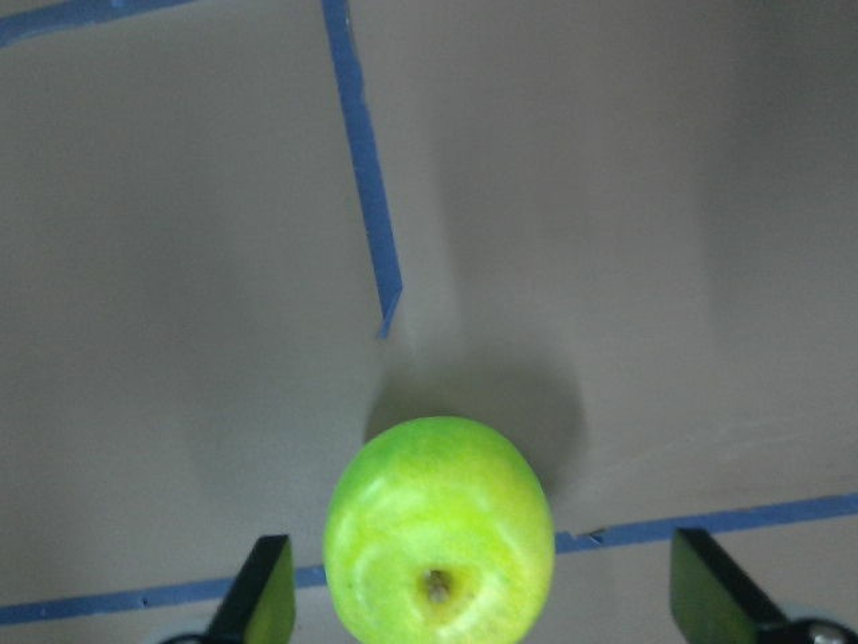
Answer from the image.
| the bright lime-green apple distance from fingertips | 4.2 cm |
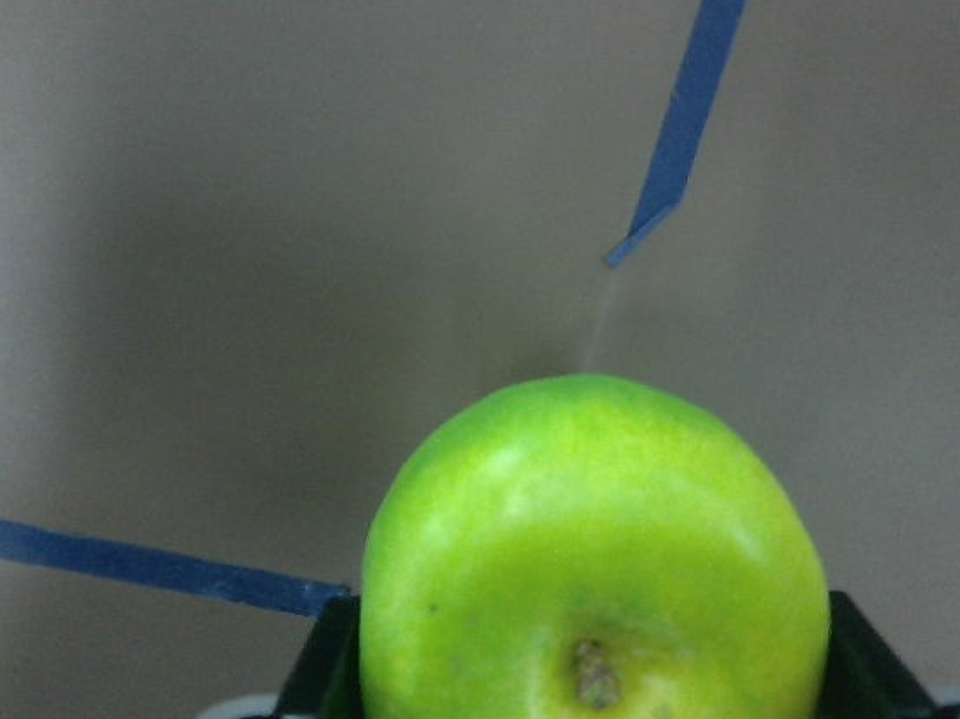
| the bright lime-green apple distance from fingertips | 3.4 cm |
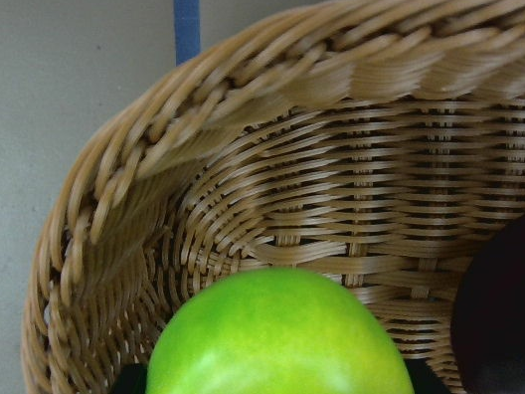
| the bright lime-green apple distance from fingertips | 5.0 cm |
